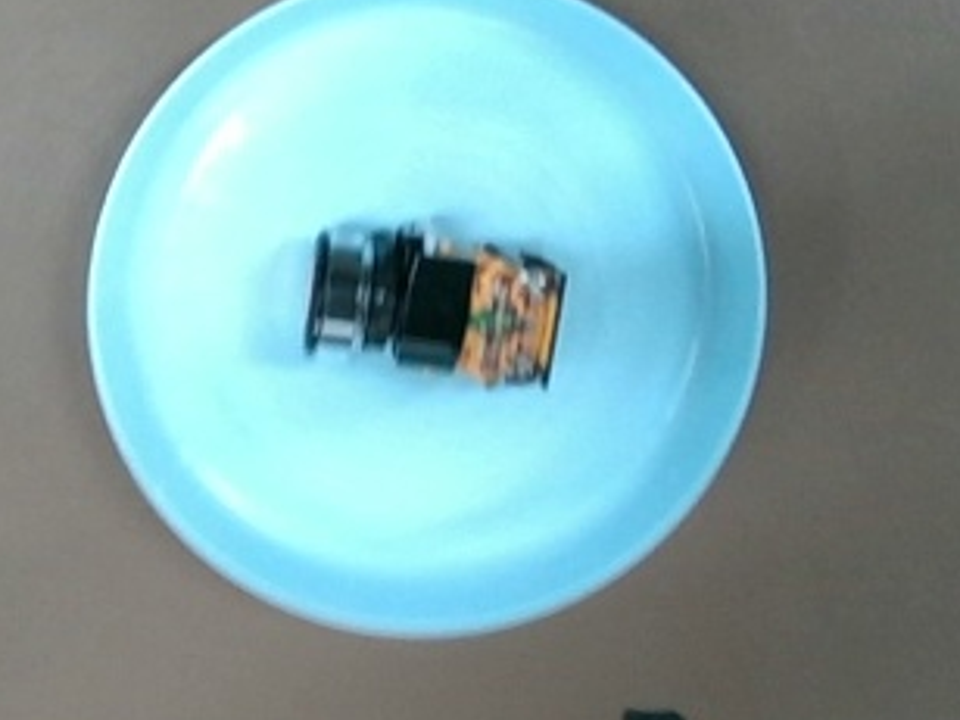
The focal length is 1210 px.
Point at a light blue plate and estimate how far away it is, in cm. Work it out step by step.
Position in the image: (375, 494)
Edges: (88, 300), (765, 300)
Span in the image = 765 - 88 = 677 px
Actual span ≈ 18.5 cm
Distance = focal length * actual span / span in the image = 1210 * 18.5 / 677 = 33.1 cm
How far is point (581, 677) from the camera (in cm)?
37.1
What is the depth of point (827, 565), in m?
0.366
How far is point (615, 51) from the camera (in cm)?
32.1
